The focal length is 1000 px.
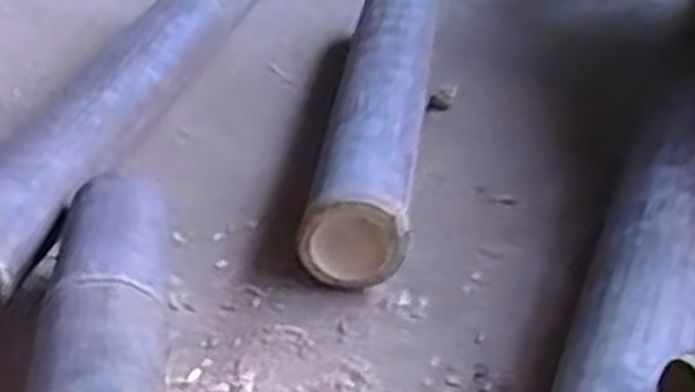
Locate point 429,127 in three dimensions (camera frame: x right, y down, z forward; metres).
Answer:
(0.074, -0.061, 0.915)

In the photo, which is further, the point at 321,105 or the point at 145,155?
the point at 321,105

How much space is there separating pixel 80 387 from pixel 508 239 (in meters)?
0.371

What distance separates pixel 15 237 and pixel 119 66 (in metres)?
0.236

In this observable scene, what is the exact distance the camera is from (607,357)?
1.892ft

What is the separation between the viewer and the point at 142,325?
593 mm

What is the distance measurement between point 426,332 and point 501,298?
0.220ft

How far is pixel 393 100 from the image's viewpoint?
0.826 metres

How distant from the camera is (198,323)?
2.346 ft

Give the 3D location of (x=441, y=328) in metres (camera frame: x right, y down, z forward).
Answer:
(0.066, 0.093, 0.703)

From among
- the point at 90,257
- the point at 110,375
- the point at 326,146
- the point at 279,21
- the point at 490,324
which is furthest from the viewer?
the point at 279,21

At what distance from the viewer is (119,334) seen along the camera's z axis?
579mm

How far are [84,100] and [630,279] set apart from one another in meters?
0.455

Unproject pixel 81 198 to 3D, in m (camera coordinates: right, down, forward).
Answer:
(-0.191, 0.002, 0.711)

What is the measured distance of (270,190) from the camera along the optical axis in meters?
0.851

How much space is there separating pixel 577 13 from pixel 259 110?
0.359 metres

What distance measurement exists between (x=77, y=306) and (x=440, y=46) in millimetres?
549

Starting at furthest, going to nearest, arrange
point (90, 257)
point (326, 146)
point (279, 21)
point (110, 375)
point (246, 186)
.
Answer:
point (279, 21) → point (246, 186) → point (326, 146) → point (90, 257) → point (110, 375)

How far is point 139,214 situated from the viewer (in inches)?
27.44

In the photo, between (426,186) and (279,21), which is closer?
(426,186)

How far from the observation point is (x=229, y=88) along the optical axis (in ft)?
3.401

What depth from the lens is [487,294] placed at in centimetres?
73.4
